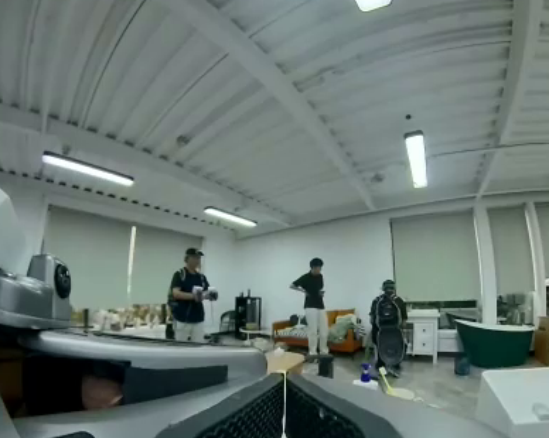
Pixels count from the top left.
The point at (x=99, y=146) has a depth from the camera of 2.17 m.
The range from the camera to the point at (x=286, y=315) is 4.38 m.
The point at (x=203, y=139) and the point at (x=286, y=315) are 3.79 m apart.
